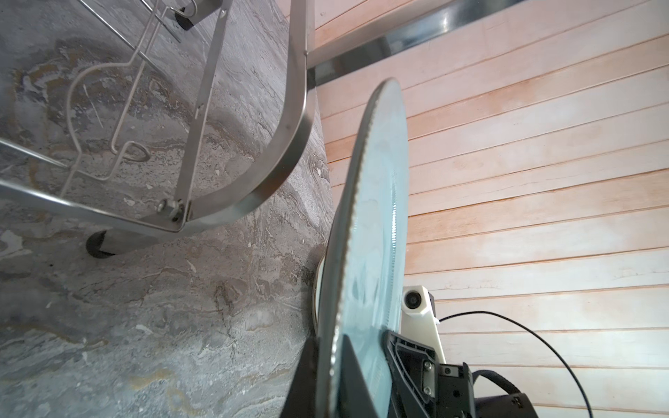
Q1. Quick one: depth of the spot at (188,284)? No need to be exact.
A1. ~20 centimeters

Q2. Of the spot at (384,87) and the spot at (503,235), which lies nearer to the camera?
A2. The spot at (384,87)

Q3. Of the two, the spot at (223,334) and the spot at (495,170), which one is farther back?
A3. The spot at (495,170)

Q4. Let me know the depth of the spot at (333,73). No need to be exact.
A4. ~12 centimeters

Q5. Next, the distance between the spot at (495,170) and the spot at (384,87). No need to be exact.
A5. ~57 centimeters

